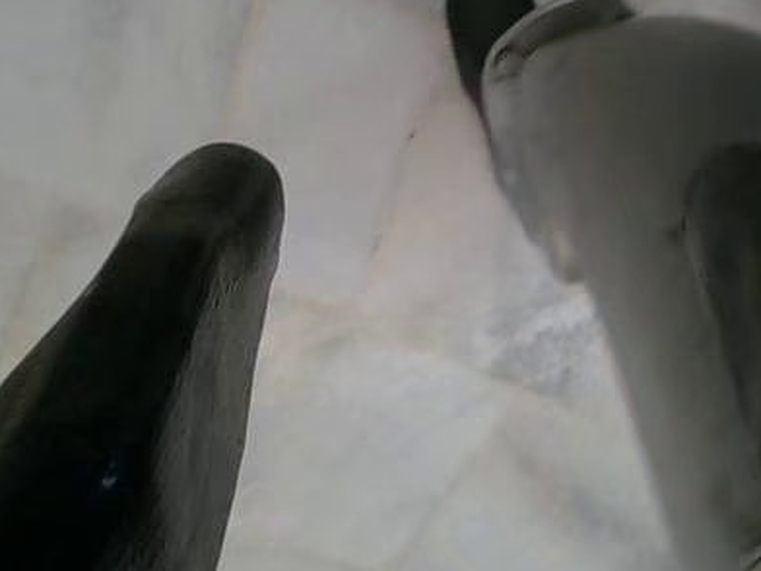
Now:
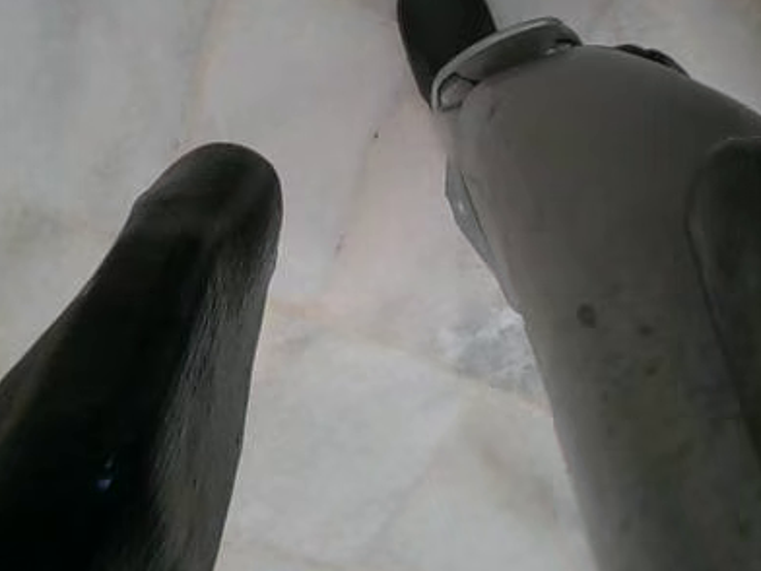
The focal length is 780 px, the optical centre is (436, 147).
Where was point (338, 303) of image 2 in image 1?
[373, 304]
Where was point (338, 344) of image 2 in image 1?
[373, 346]
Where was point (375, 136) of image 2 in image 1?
[411, 136]
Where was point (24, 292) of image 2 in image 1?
[64, 289]
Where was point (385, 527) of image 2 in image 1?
[419, 534]
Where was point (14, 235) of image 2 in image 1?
[55, 233]
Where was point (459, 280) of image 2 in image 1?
[494, 282]
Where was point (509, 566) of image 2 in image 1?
out of view
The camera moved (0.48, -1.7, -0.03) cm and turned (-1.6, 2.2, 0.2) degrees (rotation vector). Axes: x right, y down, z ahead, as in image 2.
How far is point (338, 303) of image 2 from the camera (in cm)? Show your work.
In image 1: (373, 304)
Lens distortion: small
Without the rotation = (373, 304) rotated by (1.6, -2.2, -0.2) degrees = (344, 282)
Disparity in y = 282 − 303 = -21 px
Pixels from centre = 282 − 147 = 135 px
Depth = (focal length × move down − pixels from centre × move ahead) ÷ disparity = (780 × (-1.7) − 135 × (-0.03)) ÷ (-21) = (-1326 − (-4.05)) ÷ (-21) = -1321.95 ÷ (-21) = 63.0 cm
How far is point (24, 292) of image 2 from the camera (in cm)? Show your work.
In image 1: (64, 289)
Lens distortion: small
Without the rotation = (64, 289) rotated by (1.6, -2.2, -0.2) degrees = (29, 270)
Disparity in y = 270 − 292 = -22 px
Pixels from centre = 270 − 147 = 123 px
Depth = (focal length × move down − pixels from centre × move ahead) ÷ disparity = (780 × (-1.7) − 123 × (-0.03)) ÷ (-22) = (-1326 − (-3.69)) ÷ (-22) = -1322.31 ÷ (-22) = 60.1 cm
